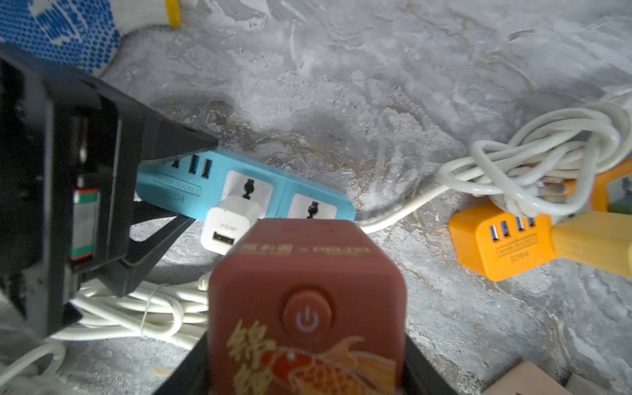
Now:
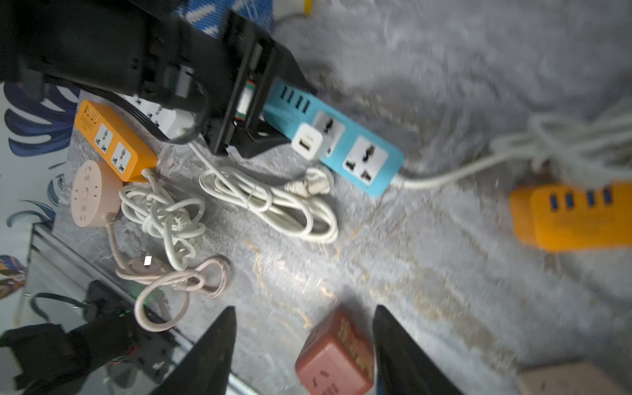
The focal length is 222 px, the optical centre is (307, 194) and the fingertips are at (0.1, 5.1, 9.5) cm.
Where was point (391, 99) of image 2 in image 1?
[317, 141]
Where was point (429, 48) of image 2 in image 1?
[348, 75]
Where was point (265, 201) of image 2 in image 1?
[170, 318]
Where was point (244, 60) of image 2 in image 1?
[47, 153]
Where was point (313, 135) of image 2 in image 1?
[233, 222]
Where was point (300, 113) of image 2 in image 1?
[200, 178]
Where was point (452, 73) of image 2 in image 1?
[376, 104]
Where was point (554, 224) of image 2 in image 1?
[497, 254]
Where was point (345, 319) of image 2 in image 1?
out of view
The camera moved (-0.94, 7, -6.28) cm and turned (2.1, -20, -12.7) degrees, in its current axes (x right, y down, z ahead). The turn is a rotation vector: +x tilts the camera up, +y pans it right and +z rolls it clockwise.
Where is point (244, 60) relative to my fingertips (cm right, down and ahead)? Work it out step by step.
In image 1: (47, 153)
Lens distortion: small, but non-square pixels can throw off triangulation
Depth by eye ≈ 16.9 cm
Right of the camera ≈ -4.8 cm
Down from the camera ≈ -9.5 cm
Offset = (right, down, depth) − fingertips = (-4.8, -9.5, 16.9) − (0.1, 5.1, 9.5) = (-4.9, -14.6, 7.4) cm
Is that point where the fingertips would close? no
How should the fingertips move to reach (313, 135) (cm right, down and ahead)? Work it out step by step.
In image 1: (233, 222)
Lens distortion: small
Corrected for the turn = (233, 222) rotated by (-2.1, 20, 12.7) degrees = (307, 221)
Parallax in y = 221 − 135 = 86 px
Pixels from centre = 221 − 194 = 27 px
Depth = (focal length × move down − pixels from centre × move ahead) / parallax = (222 × 7 − 27 × (-6.28)) / 86 = (1554 − (-169.56)) / 86 = 1723.56 / 86 = 20.0 cm
Right of the camera ≈ 0.5 cm
Down from the camera ≈ -4.9 cm
Offset = (right, down, depth) − fingertips = (0.5, -4.9, 20.0) − (0.1, 5.1, 9.5) = (0.4, -10.0, 10.5) cm
Is that point where the fingertips would close? no
